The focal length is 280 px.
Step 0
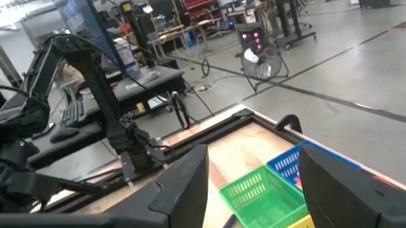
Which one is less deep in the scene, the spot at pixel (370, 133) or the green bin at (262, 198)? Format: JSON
{"value": "green bin at (262, 198)"}
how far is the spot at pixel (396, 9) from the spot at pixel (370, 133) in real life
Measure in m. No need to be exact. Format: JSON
{"value_m": 3.9}
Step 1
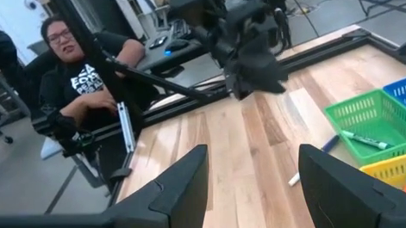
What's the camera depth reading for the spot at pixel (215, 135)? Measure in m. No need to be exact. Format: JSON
{"value_m": 0.7}
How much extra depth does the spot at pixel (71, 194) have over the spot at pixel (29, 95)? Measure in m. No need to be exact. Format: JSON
{"value_m": 1.4}
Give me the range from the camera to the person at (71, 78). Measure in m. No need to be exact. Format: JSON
{"value_m": 1.1}
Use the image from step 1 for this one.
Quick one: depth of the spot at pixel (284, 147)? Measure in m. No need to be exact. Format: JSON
{"value_m": 0.5}
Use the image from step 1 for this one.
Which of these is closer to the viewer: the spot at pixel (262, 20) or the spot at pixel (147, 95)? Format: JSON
{"value": "spot at pixel (262, 20)"}
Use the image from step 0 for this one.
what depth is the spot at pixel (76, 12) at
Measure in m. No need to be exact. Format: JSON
{"value_m": 1.1}
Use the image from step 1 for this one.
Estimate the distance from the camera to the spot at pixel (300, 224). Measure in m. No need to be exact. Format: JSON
{"value_m": 0.4}
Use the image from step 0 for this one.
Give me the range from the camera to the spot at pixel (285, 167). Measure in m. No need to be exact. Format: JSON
{"value_m": 0.6}
